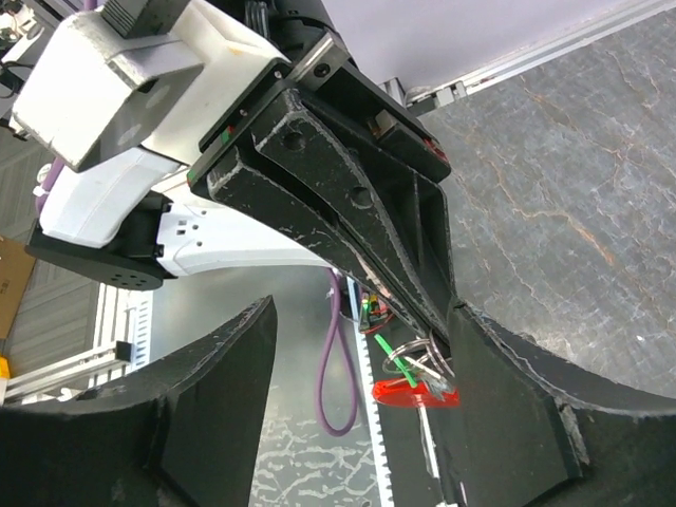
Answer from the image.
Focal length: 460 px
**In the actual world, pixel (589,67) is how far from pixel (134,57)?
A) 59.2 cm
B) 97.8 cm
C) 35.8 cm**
A)

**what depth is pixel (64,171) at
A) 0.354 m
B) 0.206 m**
A)

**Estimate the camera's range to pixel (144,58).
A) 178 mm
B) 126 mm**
B)

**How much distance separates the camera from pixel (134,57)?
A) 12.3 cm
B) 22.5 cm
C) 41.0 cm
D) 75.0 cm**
A)

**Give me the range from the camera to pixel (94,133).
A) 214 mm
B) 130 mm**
B)

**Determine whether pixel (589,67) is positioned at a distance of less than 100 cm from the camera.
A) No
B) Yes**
B)

